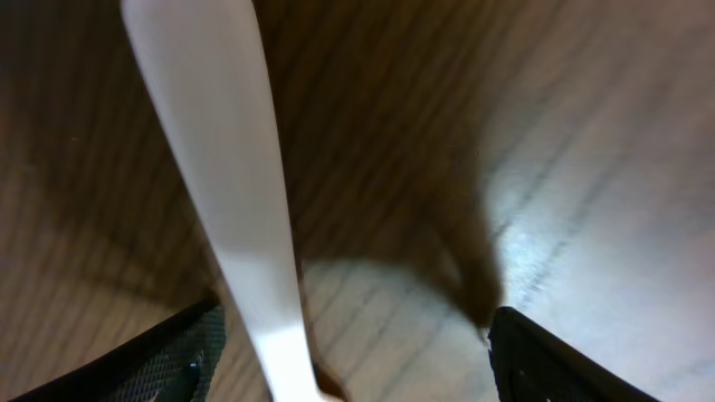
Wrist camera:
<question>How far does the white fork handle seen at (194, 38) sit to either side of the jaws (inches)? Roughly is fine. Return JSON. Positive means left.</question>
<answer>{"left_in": 1}</answer>
